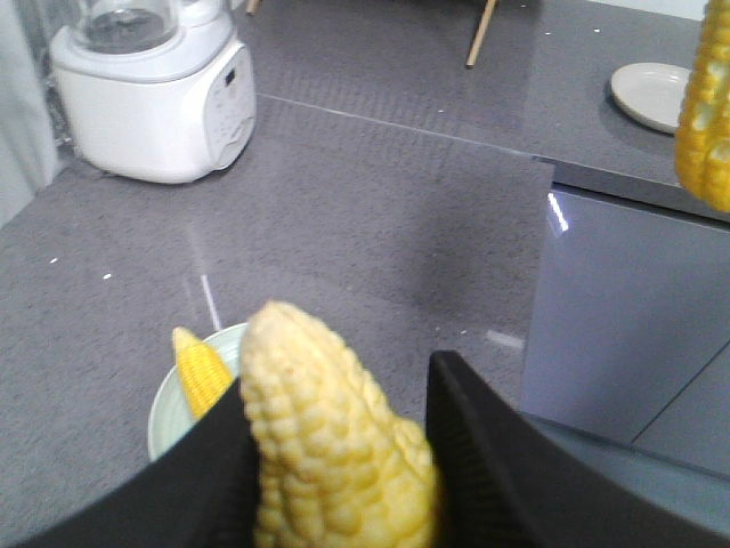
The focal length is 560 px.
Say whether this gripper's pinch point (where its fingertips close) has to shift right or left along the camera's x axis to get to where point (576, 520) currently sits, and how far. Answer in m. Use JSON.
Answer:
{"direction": "right", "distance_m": 0.024}

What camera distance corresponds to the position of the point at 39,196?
72.9 cm

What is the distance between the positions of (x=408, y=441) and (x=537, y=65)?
103.4 cm

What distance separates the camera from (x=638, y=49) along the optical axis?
42.55 inches

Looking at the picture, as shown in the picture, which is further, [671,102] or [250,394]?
[671,102]

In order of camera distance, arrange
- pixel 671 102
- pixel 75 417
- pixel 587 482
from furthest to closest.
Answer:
pixel 671 102, pixel 75 417, pixel 587 482

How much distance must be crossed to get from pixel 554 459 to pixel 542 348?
113.9 centimetres

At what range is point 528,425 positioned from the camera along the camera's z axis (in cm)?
8.8

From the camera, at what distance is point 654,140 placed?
882 mm

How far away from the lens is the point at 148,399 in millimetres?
552

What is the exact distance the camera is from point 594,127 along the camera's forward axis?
2.950 ft

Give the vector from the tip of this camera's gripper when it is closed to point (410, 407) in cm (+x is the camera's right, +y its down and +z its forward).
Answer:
(5.7, 12.7, 43.9)

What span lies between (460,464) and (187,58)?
647mm

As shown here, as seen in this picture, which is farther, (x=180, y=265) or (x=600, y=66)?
(x=600, y=66)

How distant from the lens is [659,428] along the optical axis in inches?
47.94

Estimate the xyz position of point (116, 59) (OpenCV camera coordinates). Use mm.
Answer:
(-262, -210, 631)

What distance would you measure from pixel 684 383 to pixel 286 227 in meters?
0.864

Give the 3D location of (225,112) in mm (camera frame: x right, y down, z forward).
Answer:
(-161, -173, 715)

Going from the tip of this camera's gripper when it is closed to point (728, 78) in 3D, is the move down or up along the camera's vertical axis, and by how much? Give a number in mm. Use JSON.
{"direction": "up", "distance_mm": 74}

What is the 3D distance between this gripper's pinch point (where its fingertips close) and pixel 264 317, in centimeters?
3.3

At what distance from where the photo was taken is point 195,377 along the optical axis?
510 mm

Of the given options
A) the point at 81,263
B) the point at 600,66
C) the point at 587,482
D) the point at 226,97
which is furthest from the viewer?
the point at 600,66

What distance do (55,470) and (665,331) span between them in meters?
0.971

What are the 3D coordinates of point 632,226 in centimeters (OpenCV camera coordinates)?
(43.6, -3.4, 88.4)

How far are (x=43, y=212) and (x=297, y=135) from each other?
0.355m

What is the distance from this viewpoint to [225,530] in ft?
0.226
